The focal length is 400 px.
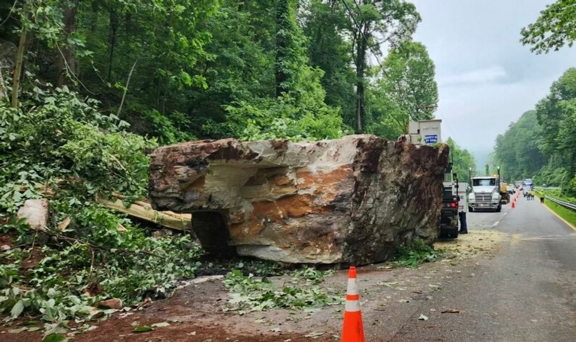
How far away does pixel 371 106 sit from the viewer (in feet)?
133

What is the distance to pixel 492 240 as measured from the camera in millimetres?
13016

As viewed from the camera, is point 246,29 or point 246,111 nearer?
point 246,111

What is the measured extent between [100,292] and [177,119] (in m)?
11.0

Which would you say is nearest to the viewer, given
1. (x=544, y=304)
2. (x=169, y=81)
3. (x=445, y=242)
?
(x=544, y=304)

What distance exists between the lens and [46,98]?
998cm

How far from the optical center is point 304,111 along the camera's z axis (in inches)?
740

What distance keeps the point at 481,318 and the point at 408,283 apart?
6.29ft

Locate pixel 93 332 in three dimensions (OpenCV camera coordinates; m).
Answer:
(-2.09, 1.74, 4.32)

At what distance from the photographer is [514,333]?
4.25 metres

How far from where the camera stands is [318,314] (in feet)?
16.1

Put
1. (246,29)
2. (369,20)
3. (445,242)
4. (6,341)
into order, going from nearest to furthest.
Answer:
(6,341) < (445,242) < (246,29) < (369,20)

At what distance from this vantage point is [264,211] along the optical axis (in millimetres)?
7855

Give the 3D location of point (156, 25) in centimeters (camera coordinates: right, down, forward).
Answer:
(-496, -551, 1521)

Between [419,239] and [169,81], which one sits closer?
[419,239]

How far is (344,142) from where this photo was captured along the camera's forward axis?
7.89 m

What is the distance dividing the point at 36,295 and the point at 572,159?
57635 mm

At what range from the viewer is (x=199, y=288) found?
619 centimetres

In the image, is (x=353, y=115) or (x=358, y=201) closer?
(x=358, y=201)

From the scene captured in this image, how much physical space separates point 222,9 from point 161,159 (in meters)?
13.5

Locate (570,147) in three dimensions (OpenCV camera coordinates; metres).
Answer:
(30.10, -2.51, 42.84)

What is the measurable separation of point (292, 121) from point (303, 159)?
7.52 m

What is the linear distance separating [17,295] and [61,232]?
2.36 meters
